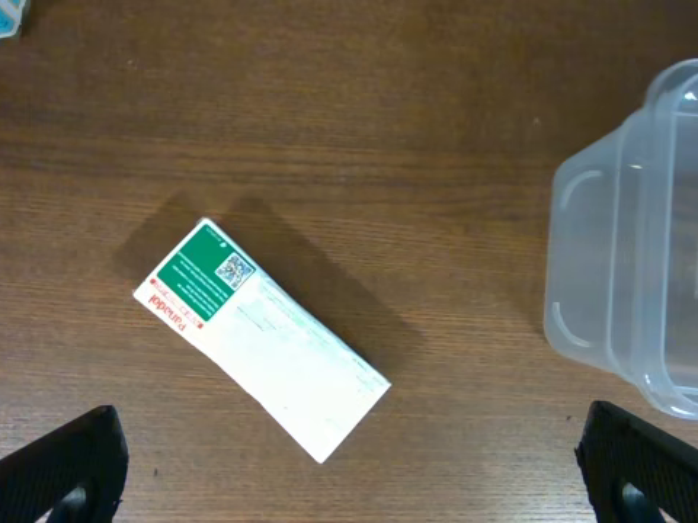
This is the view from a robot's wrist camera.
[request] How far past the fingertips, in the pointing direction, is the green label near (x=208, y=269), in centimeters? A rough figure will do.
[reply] About 13 cm
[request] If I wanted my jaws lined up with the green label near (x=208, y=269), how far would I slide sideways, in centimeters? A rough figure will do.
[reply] Left 7 cm
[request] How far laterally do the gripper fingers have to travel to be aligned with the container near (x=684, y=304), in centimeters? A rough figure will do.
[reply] Right 19 cm
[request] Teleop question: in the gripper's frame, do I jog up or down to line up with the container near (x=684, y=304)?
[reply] Down
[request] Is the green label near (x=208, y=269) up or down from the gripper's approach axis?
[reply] Down
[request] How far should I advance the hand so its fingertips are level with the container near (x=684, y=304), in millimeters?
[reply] About 162 mm
